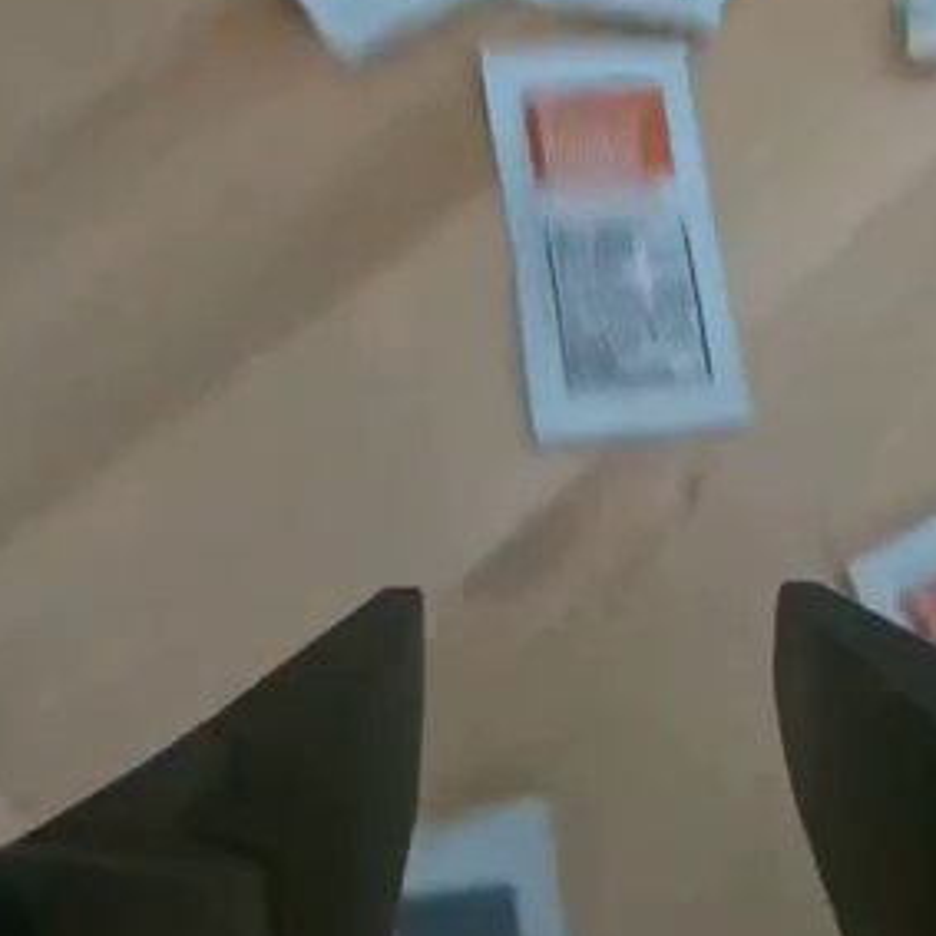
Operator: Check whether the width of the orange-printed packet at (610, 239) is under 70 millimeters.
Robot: yes
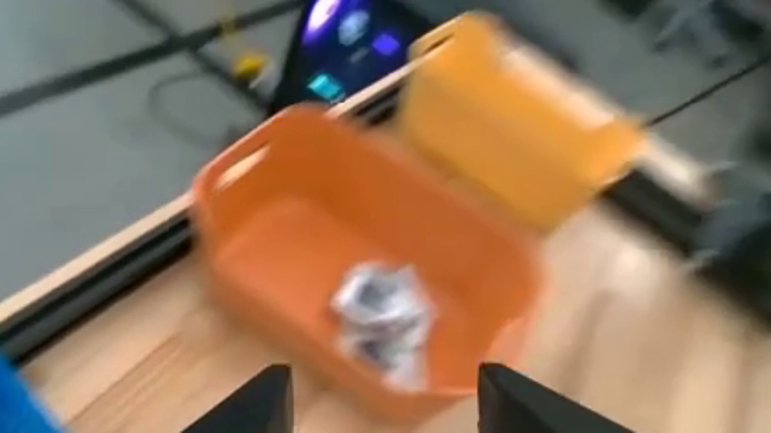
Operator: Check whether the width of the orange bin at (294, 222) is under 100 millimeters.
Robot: no
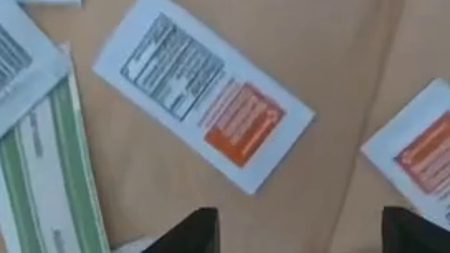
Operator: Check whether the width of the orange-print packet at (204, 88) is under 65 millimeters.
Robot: yes
